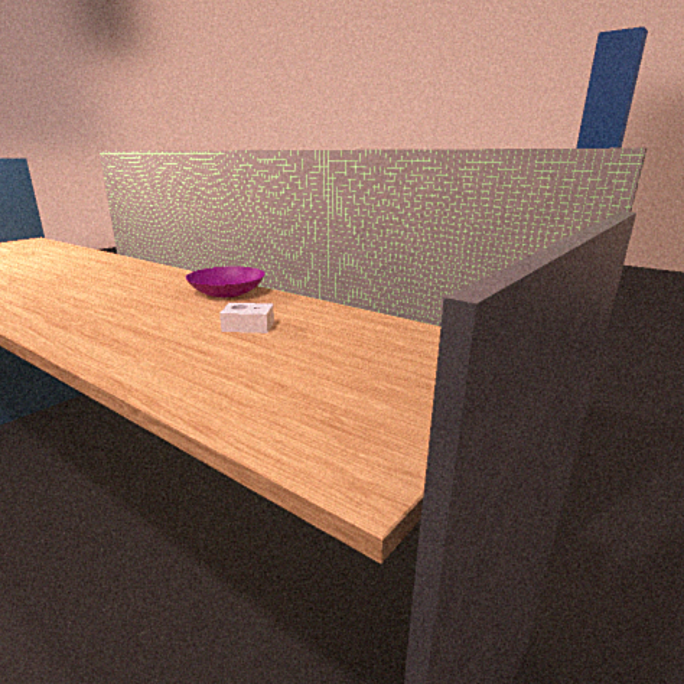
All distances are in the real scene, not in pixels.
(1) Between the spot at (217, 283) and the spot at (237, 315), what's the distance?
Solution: approx. 32.2 centimetres
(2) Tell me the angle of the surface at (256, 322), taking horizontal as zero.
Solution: approx. 90°
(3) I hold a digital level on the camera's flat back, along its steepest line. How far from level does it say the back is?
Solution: approx. 69°
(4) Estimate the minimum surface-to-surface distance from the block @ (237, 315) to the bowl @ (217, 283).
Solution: approx. 11.3 centimetres
